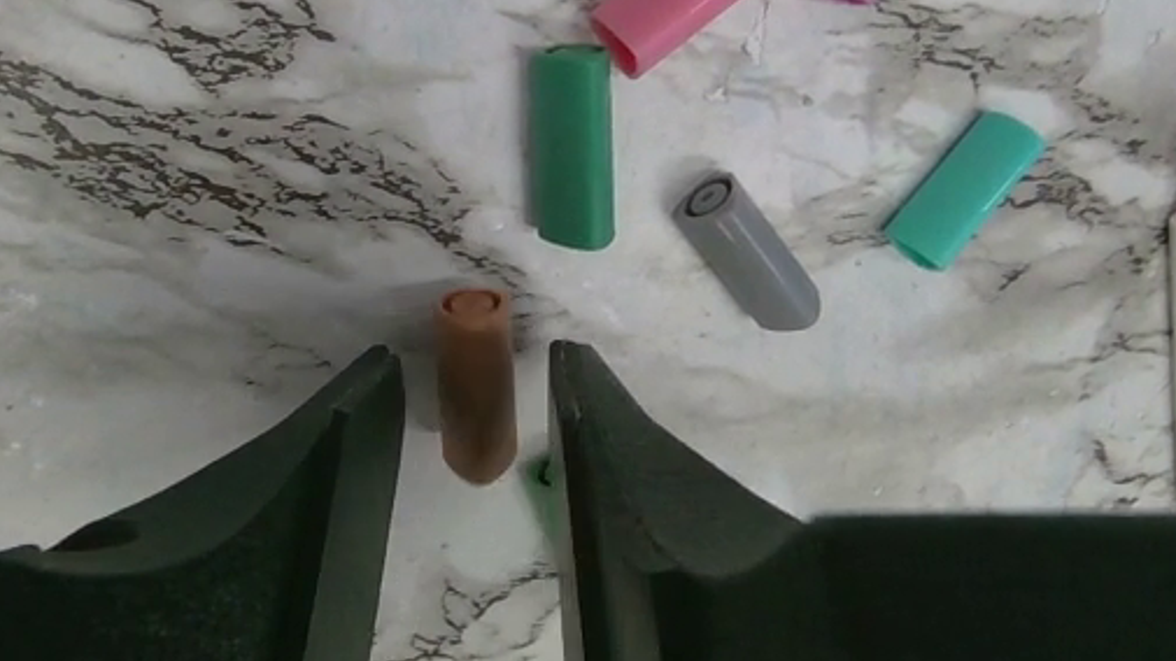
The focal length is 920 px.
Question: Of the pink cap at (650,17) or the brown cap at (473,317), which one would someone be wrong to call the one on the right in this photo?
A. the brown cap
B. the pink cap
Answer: A.

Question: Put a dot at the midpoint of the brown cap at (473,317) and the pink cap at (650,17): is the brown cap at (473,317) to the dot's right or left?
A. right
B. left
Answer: B.

